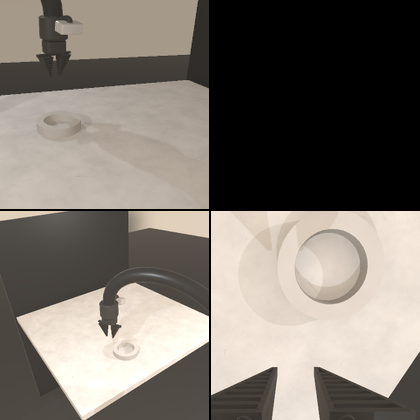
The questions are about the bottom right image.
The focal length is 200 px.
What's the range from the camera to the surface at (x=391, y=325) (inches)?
10.0 in, roughly.
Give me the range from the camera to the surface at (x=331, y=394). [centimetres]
Roughly 8.6 cm from the viewpoint.
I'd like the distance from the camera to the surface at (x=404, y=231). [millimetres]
Around 228 mm.
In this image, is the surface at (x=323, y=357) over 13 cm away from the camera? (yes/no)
yes
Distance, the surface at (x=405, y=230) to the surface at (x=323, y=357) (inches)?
That's roughly 6.9 in.
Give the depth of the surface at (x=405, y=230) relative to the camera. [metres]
Depth: 0.228 m.
